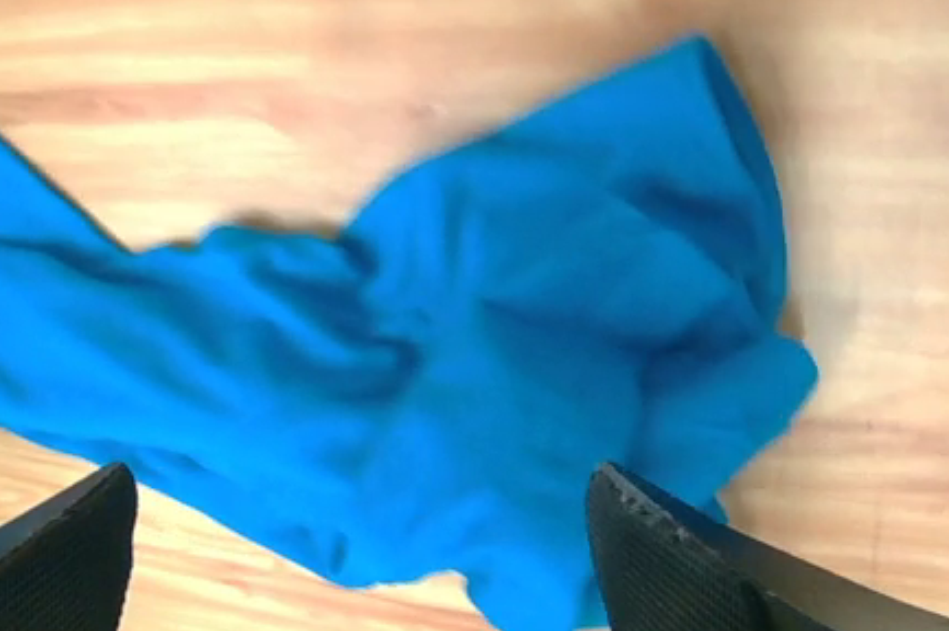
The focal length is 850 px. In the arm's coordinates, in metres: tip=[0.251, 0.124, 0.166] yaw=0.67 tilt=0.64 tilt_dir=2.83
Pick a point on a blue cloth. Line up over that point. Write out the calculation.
Blue cloth: at (391, 399)
Spot straight below the gripper: (506, 322)
Gap right in the image ≈ -0.036 m
Gap up in the image ≈ -0.031 m
Image right, in the arm's axes = (cos(yaw), sin(yaw)) = (cos(0.67), sin(0.67)) = (0.784, 0.621)
Image up, in the arm's axes = (-sin(yaw), cos(yaw)) = (-0.621, 0.784)
Move = gap right × image right + gap up × image up = -0.036 × (0.784, 0.621) + (-0.031) × (-0.621, 0.784) = (-0.009, -0.047) m
Target = tip + move = (0.251, 0.124) + (-0.009, -0.047) = (0.242, 0.077) m
Distance to move = √((-0.009)² + (-0.047)²) = 0.048 m
Lined up already (within 0.02 m)? 0.048 ≥ 0.02, so no
